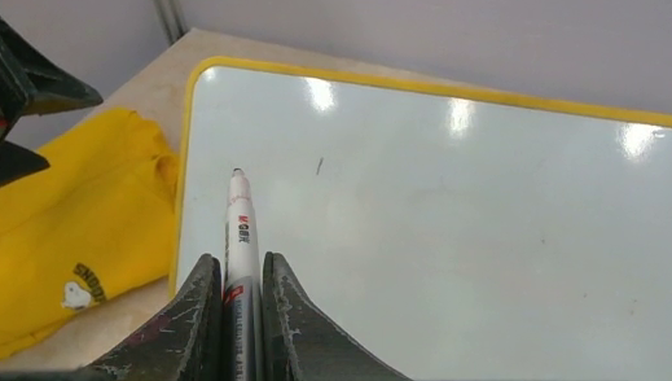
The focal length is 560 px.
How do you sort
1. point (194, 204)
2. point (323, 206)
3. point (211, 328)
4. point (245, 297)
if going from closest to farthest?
1. point (211, 328)
2. point (245, 297)
3. point (323, 206)
4. point (194, 204)

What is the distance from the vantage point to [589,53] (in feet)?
2.096

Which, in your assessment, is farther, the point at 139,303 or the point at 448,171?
the point at 139,303

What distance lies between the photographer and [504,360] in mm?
318

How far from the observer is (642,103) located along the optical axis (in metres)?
0.647

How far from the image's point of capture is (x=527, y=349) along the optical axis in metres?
0.313

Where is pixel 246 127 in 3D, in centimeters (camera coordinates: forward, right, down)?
(35.4, -5.8, -4.0)

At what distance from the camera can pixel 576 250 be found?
0.297m

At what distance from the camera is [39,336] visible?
1.656 ft

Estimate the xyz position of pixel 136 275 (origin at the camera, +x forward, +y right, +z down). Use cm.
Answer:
(51.1, -18.9, 8.1)

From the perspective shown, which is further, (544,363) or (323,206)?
(323,206)

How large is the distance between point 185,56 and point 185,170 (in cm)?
53.0

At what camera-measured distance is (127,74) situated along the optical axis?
88.2cm

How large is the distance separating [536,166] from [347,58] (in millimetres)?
537

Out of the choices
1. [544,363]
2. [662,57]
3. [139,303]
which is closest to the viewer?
[544,363]

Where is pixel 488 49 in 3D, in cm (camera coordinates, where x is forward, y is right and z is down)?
(69.3, 17.8, -16.7)

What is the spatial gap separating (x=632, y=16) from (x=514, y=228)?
0.398 meters

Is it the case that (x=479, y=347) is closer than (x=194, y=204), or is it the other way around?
(x=479, y=347)

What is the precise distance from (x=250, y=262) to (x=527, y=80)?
0.622 m

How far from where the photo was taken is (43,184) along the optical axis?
59.4 cm

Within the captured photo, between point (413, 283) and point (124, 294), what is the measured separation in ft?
1.090

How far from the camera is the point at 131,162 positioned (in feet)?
1.867

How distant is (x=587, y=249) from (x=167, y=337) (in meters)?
0.256
